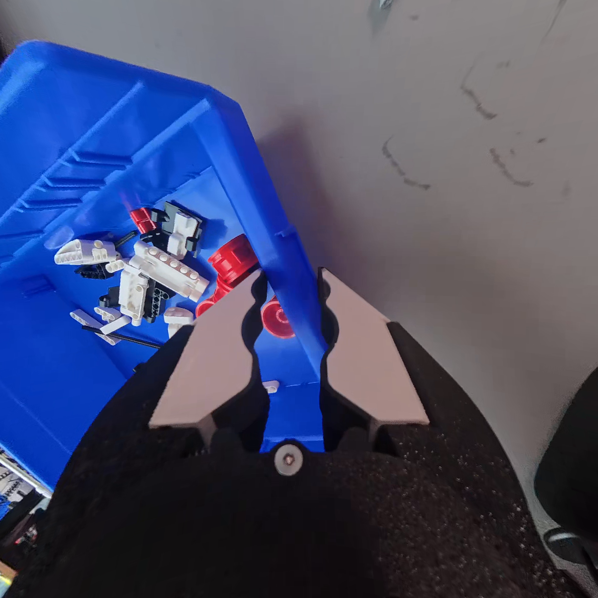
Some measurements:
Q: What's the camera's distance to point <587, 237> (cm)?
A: 12.7 centimeters
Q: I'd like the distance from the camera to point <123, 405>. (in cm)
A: 6.6 centimeters
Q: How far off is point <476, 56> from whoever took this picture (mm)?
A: 111 millimeters
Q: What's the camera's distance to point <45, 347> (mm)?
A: 237 millimeters
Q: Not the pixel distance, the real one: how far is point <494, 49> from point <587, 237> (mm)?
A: 100 millimeters
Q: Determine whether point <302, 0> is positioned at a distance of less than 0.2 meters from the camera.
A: Yes
